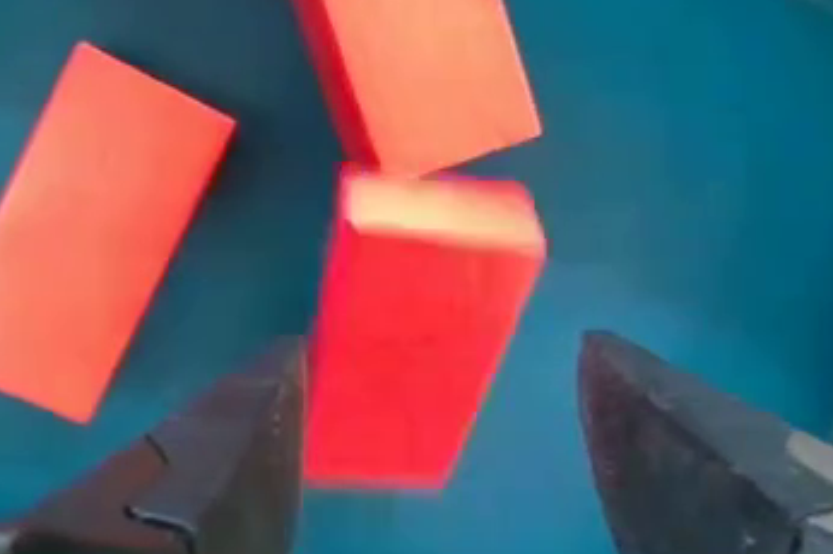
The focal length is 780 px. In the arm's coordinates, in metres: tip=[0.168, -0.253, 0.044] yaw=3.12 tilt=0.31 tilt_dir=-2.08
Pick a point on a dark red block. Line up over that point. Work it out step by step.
Dark red block: at (420, 326)
Spot straight below the gripper: (435, 345)
Gap right in the picture ~ -0.002 m
Gap up in the picture ~ 0.004 m
Picture right, in the arm's axes = (cos(yaw), sin(yaw)) = (cos(3.12), sin(3.12)) = (-1.000, 0.022)
Picture up, in the arm's axes = (-sin(yaw), cos(yaw)) = (-0.022, -1.000)
Move = gap right * picture right + gap up * picture up = -0.002 * (-1.000, 0.022) + 0.004 * (-0.022, -1.000) = (0.002, -0.004) m
Target = tip + move = (0.168, -0.253) + (0.002, -0.004) = (0.170, -0.257) m
Length of the move = sqrt(0.002**2 + (-0.004)**2) = 0.004 m
Lined up already (within 0.02 m)? 0.004 < 0.02, so yes
